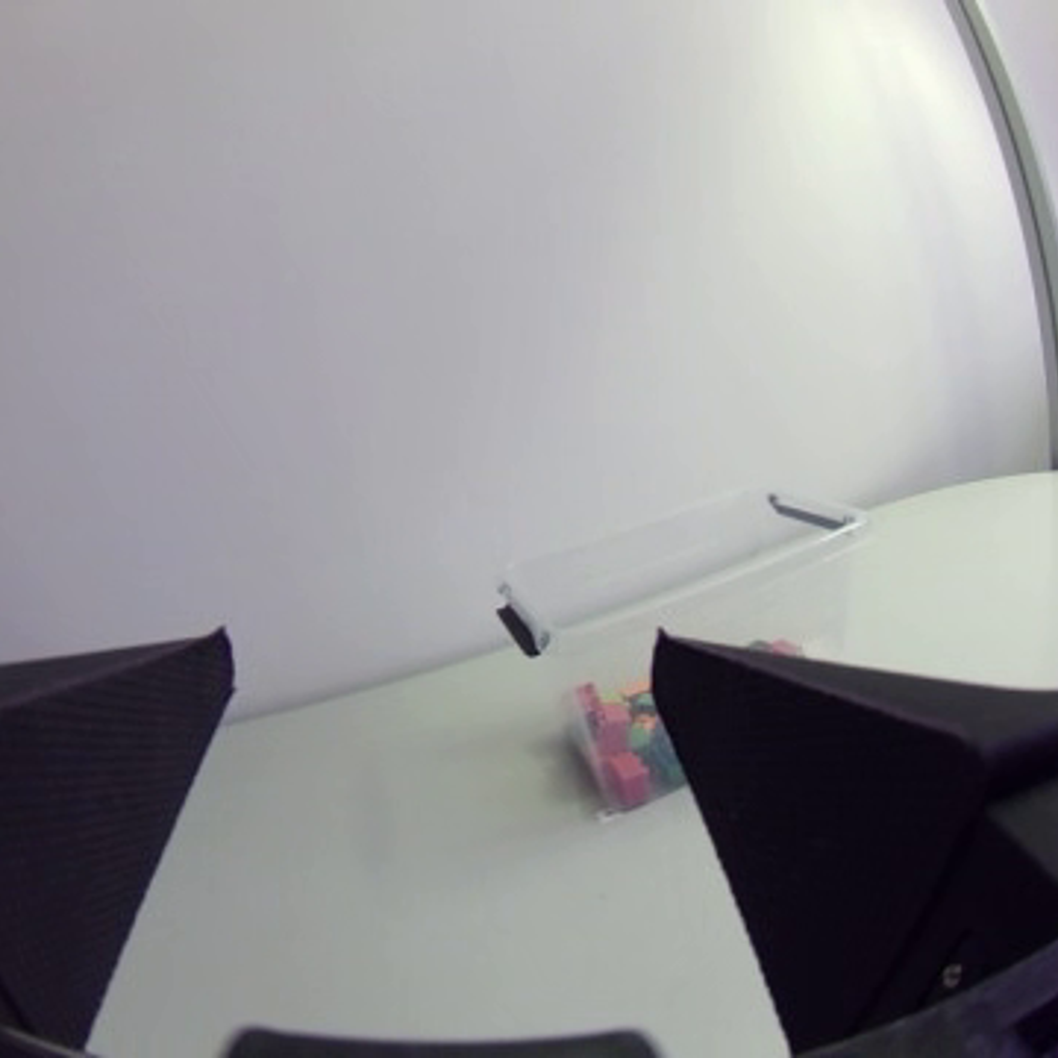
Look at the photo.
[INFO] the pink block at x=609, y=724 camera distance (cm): 44.6
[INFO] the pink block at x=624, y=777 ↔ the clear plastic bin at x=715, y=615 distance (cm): 14.5
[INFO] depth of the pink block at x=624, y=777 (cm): 45.7
